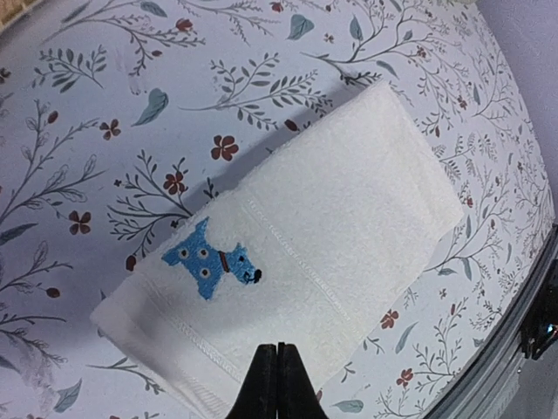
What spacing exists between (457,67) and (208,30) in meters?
0.29

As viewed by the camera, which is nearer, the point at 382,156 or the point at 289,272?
the point at 289,272

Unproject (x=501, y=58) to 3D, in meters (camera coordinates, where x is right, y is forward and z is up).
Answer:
(0.391, 0.369, 0.254)

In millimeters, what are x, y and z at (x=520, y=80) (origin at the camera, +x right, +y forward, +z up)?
(453, 387, 230)

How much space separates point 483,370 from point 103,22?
0.49 metres

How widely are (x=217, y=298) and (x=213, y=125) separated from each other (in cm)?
9.9

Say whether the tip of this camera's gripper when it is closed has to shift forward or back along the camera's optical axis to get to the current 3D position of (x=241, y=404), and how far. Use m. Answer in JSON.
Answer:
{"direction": "back", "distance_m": 0.034}

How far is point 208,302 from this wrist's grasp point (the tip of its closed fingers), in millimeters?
54

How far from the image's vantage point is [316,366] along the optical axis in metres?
0.16

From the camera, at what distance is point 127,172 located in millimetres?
149

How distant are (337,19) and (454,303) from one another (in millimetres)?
279

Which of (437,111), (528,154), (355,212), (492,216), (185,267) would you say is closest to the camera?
(185,267)

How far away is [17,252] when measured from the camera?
0.12 meters

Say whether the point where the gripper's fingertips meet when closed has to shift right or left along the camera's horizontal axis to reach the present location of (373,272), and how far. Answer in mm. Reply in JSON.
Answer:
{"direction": "right", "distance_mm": 64}

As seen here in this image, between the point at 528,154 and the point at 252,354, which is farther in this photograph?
the point at 528,154

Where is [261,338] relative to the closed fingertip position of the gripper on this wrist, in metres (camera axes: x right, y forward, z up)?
(-0.008, 0.053, -0.019)

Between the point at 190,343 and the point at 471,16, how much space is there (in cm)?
57.1

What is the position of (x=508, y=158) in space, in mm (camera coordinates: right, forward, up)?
(315, 315, 64)

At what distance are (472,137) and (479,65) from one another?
0.14m

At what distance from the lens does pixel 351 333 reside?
6.87 inches

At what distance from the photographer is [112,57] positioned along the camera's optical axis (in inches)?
5.90

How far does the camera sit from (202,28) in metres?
0.17

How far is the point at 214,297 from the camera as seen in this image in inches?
5.46

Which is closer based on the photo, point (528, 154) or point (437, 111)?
point (437, 111)

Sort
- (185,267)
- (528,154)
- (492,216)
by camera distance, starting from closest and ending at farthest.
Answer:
(185,267), (492,216), (528,154)

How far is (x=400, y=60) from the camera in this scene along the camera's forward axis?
245 mm

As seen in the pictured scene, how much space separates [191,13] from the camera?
0.17m
